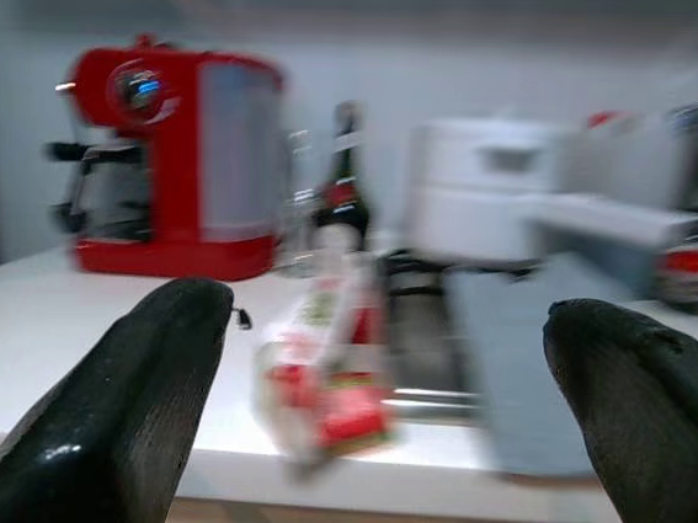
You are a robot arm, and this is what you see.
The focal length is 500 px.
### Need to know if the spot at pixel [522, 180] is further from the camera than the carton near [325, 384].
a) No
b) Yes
b

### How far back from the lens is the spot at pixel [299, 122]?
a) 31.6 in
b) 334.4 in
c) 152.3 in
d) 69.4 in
a

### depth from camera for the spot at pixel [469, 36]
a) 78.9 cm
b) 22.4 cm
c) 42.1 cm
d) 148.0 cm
a

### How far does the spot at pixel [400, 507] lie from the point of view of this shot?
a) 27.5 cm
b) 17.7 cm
a

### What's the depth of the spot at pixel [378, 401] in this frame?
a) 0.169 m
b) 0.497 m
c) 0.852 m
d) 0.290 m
d

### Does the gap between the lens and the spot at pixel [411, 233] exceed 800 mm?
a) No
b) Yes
a

